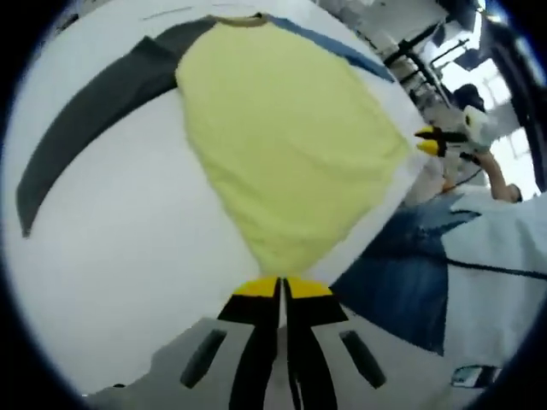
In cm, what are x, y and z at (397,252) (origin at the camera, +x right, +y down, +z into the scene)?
(17.5, 7.9, 22.3)

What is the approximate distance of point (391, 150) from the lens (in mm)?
268

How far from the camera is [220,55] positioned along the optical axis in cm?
17.8

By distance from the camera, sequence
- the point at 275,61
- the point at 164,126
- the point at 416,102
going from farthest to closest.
the point at 416,102
the point at 275,61
the point at 164,126

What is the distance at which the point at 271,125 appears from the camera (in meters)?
0.183

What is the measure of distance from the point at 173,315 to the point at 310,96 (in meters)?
0.296

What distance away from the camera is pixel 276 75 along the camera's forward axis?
0.205 meters

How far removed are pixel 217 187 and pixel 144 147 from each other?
85mm

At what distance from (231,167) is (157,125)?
90mm

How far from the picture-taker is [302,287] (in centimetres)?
9.9

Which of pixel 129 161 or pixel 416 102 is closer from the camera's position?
pixel 129 161

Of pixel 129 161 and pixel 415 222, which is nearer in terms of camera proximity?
pixel 129 161

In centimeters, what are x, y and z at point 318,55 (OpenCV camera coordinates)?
(7.3, -27.7, 26.3)

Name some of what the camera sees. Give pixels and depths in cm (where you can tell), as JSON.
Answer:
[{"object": "white counter", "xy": [111, 257]}, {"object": "yellow garment", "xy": [285, 141], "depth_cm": 18.5}]

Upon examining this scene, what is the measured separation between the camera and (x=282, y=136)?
0.607 feet

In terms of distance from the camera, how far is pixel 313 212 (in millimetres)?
180

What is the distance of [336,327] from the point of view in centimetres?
5.8

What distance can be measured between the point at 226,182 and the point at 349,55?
1.455ft
